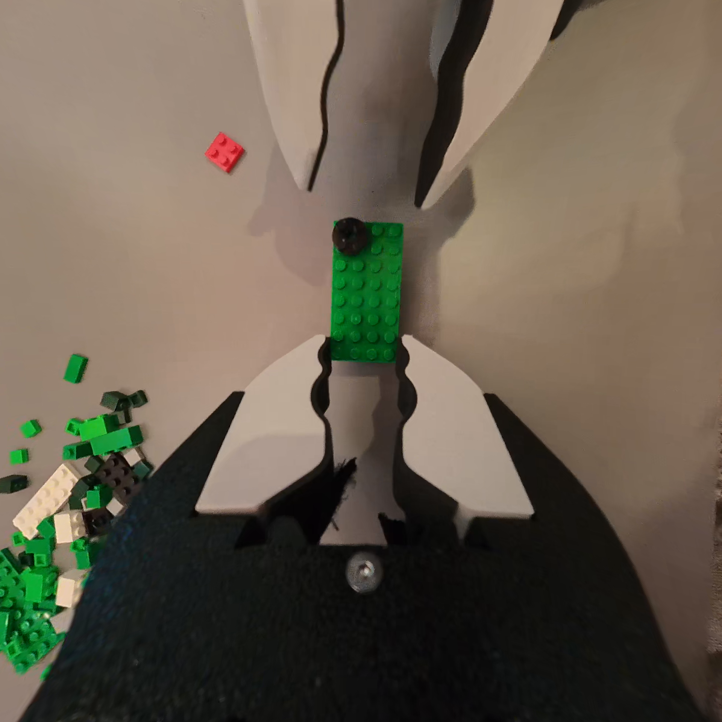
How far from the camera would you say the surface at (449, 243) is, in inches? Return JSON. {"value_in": 6.3}
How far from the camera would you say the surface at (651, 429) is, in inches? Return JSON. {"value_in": 5.9}
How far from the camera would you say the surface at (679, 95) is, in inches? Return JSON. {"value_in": 5.9}
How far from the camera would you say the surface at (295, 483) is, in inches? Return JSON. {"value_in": 2.6}
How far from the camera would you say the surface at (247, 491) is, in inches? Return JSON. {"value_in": 2.6}
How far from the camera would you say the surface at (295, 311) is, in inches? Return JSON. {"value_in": 6.6}
